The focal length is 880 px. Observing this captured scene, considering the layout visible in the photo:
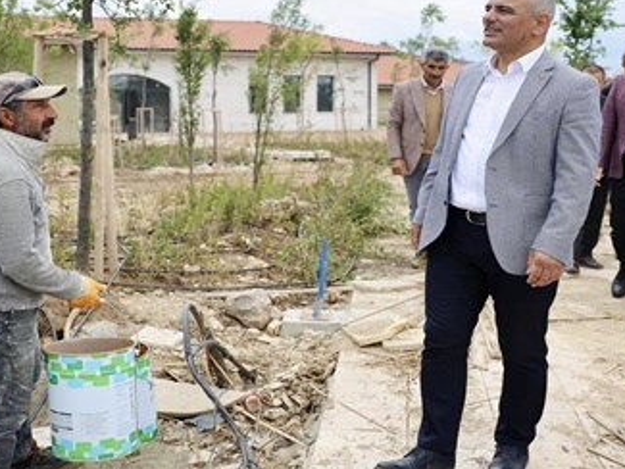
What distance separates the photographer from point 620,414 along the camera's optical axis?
396 centimetres

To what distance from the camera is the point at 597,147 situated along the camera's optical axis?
295 centimetres

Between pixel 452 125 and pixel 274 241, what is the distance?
563 cm

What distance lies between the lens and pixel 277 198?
408 inches

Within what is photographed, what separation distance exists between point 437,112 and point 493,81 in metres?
3.23

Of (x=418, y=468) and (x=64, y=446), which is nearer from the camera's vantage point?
(x=418, y=468)

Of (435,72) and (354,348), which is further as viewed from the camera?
(435,72)

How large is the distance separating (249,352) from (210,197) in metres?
3.63

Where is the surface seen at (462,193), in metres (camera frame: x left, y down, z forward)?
(-0.53, -0.15, 3.07)

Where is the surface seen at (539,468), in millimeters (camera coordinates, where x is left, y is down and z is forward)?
(-852, 871, 3355)

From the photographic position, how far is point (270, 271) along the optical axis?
7.63 m

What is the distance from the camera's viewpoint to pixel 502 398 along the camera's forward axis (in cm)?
326

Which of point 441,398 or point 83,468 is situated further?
point 83,468

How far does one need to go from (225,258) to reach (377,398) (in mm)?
4084

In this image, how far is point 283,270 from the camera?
25.2 feet

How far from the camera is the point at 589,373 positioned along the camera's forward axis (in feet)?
14.8

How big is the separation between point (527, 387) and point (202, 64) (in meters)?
10.1

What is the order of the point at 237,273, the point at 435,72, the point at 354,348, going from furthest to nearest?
1. the point at 237,273
2. the point at 435,72
3. the point at 354,348

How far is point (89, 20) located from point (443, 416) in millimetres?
5057

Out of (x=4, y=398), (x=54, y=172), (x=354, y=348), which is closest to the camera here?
(x=4, y=398)

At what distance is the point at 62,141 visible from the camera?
86.7ft

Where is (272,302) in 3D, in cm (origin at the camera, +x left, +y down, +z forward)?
(31, 51, 675)

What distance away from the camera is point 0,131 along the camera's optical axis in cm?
334
